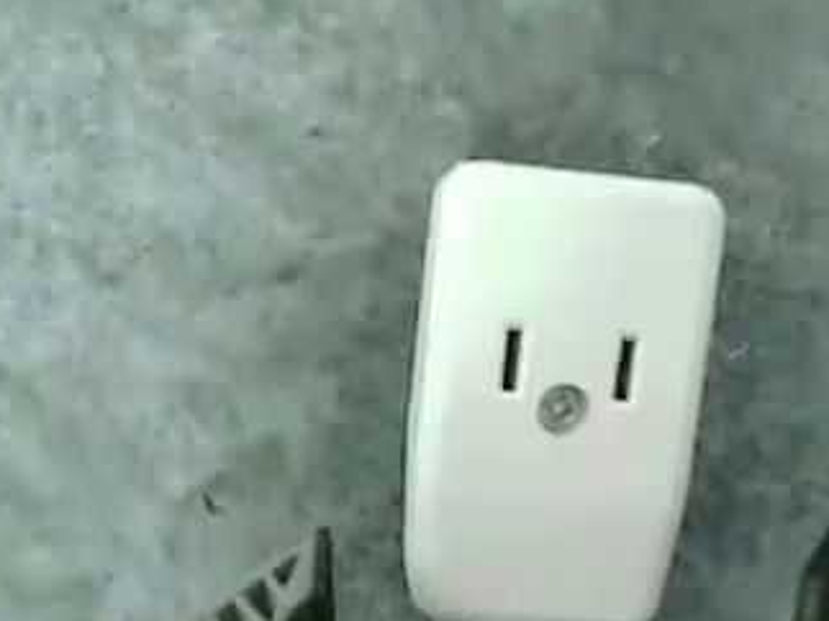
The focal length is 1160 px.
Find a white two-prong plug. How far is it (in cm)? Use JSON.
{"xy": [573, 283], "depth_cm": 12.4}
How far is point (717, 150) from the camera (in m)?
0.14
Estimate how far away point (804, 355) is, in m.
0.15
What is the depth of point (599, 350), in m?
0.12
